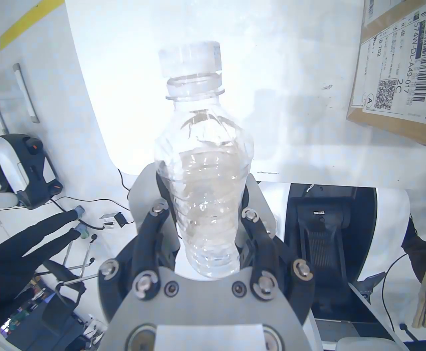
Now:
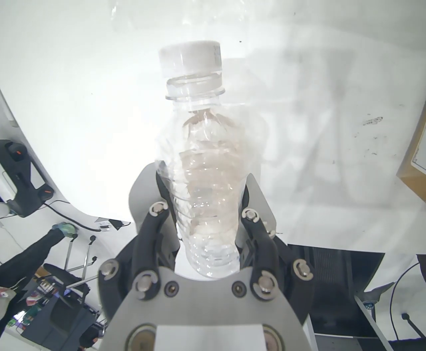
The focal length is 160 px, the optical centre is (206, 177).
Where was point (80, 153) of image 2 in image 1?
[137, 117]
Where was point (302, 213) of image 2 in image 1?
[291, 154]
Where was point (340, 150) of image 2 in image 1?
[311, 107]
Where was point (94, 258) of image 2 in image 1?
[91, 259]
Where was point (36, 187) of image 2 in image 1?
[46, 181]
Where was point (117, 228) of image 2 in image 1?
[121, 226]
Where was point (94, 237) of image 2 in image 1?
[95, 236]
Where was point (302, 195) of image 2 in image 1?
[291, 139]
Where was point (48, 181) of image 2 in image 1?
[58, 177]
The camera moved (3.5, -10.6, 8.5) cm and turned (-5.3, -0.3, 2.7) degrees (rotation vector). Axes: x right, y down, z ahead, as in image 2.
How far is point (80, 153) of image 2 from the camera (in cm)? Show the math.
In image 1: (137, 117)
Lens distortion: too large to triangulate
Depth by eye ≈ 21.4 cm
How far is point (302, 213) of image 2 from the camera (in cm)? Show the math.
In image 1: (291, 154)
Lens distortion: small
With the camera's turn undone = (291, 154) rotated by (5.3, 0.3, -2.7) degrees = (292, 134)
Disparity in y = 134 − 213 = -79 px
Pixels from centre = 134 − 177 = -43 px
Depth = (focal length × move down − pixels from centre × move ahead) / disparity = (160 × (-10.6) − (-43) × 8.5) / (-79) = (-1696 − (-365.5)) / (-79) = -1330.5 / (-79) = 16.8 cm
